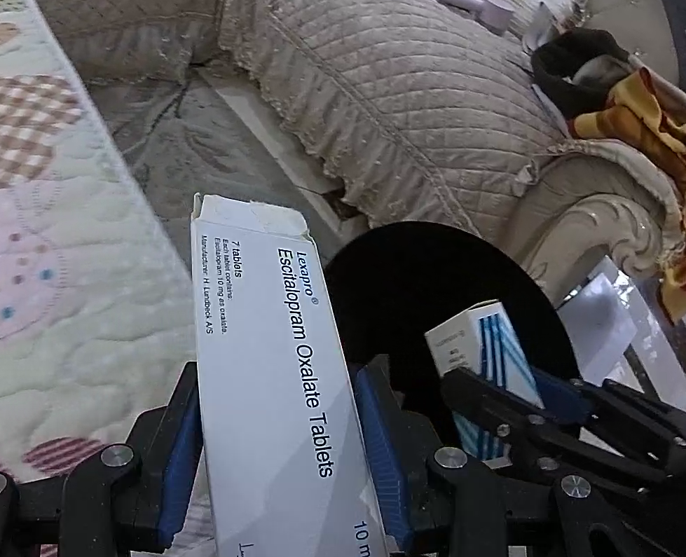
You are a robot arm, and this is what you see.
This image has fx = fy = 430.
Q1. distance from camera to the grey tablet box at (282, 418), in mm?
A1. ~102 millimeters.

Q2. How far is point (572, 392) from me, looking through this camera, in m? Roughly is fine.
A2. ~0.17 meters.

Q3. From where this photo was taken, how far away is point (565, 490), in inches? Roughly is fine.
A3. ~3 inches.

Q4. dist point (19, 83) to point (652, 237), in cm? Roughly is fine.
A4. ~68 centimeters.

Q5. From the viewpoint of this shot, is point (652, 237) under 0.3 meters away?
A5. No.

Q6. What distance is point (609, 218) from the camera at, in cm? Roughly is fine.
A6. ~51 centimeters.

